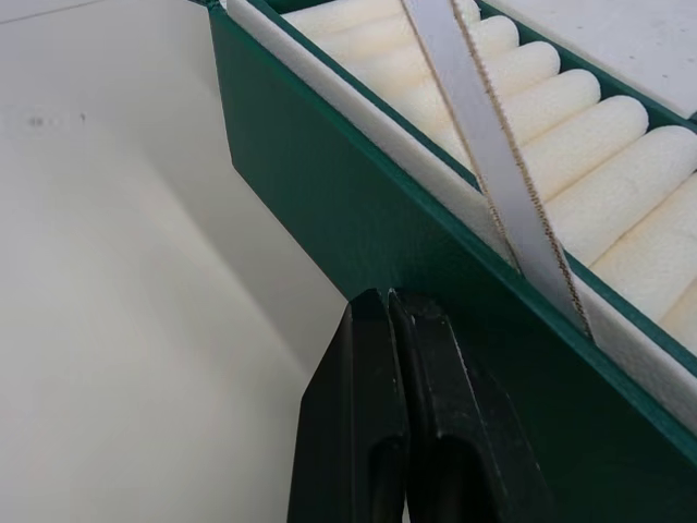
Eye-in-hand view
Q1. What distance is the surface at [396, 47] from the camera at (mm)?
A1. 113 millimeters.

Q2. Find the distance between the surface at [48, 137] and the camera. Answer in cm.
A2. 15.6 centimeters.

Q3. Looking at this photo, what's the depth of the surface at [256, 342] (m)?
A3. 0.120 meters.

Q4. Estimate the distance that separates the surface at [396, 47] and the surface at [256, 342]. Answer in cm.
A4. 8.9 centimeters.

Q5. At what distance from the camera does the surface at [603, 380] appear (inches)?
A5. 2.6 inches.

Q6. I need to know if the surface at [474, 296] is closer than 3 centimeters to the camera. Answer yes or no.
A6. No.

